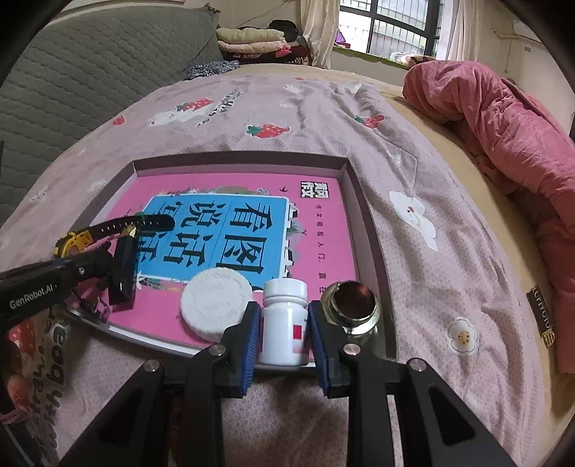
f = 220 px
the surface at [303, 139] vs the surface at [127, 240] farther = the surface at [303, 139]
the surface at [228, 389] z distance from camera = 63 mm
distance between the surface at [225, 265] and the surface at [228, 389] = 117 mm
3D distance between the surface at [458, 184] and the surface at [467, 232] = 183 mm
